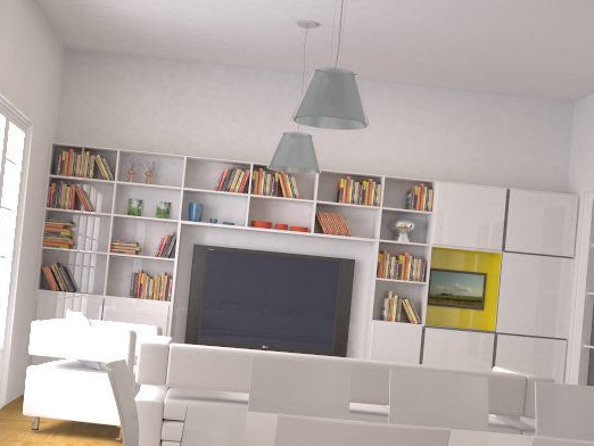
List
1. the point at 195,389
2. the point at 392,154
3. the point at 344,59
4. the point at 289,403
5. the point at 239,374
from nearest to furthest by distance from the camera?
the point at 289,403, the point at 239,374, the point at 195,389, the point at 344,59, the point at 392,154

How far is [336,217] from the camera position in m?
10.2

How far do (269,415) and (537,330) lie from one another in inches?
259

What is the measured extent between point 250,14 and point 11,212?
263 centimetres

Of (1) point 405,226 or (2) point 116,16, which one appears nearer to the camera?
(2) point 116,16

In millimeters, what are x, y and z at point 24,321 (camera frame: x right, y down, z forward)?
(-2558, 924, 9380)

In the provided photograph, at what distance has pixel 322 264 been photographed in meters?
10.3

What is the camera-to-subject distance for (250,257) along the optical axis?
1028 cm

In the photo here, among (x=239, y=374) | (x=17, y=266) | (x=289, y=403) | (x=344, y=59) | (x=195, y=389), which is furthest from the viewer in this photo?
(x=344, y=59)

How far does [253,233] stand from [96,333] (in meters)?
3.17

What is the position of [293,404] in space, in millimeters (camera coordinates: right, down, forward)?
(-19, 849, 4694)

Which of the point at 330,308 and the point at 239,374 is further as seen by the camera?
the point at 330,308

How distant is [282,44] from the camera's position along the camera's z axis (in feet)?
30.9

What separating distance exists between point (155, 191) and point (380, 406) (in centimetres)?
435

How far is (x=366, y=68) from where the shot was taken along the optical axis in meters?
10.1

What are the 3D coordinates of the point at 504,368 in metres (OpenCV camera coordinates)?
(1.43, 1.00, 6.96)

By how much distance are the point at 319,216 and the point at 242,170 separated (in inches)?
36.9

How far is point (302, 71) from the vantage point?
1046cm

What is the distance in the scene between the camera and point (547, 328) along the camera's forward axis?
405 inches

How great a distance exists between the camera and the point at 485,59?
30.5 ft

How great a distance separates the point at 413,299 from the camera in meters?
10.5

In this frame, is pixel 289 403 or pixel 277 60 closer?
pixel 289 403

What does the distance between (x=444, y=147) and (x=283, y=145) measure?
2.84m
